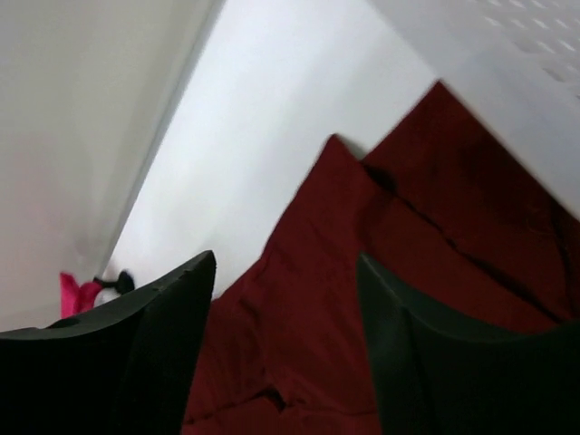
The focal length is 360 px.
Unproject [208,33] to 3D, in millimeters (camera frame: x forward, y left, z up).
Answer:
(337, 85, 173)

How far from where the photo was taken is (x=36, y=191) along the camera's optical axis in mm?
449

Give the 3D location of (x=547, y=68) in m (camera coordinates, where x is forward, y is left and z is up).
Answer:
(0.155, -0.110, 0.064)

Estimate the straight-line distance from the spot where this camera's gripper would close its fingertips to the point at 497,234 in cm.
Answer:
10.6

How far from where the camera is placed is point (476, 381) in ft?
0.170

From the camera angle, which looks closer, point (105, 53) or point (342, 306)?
point (342, 306)

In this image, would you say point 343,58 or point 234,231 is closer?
point 343,58

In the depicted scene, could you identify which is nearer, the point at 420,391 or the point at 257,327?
the point at 420,391

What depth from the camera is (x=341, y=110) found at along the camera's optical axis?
0.237m

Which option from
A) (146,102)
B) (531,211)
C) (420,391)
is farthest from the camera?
(146,102)

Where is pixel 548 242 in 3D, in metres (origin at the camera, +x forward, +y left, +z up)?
(0.158, -0.112, -0.012)

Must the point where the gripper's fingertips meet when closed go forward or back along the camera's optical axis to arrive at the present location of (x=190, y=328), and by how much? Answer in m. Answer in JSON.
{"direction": "back", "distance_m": 0.030}

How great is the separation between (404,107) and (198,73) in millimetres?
239

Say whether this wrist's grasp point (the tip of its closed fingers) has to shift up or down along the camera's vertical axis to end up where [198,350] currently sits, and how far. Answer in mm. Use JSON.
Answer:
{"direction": "down", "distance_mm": 30}

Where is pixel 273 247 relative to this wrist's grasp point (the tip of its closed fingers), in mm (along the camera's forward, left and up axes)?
(146, 15, -8)

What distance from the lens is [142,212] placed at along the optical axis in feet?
1.657

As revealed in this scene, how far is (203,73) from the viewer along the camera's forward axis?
352 mm

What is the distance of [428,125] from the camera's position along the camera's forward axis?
0.630 ft

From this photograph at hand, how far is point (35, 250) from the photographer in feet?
1.851

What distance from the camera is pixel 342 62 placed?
0.232 m

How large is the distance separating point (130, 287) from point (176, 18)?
1.340 feet

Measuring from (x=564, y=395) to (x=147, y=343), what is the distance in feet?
0.269

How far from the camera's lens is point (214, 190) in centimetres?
36.0

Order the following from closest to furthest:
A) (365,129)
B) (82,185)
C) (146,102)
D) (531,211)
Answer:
(531,211), (365,129), (146,102), (82,185)

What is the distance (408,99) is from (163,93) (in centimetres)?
31.1

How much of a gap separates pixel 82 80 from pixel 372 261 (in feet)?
1.165

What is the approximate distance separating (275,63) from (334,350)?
0.727 ft
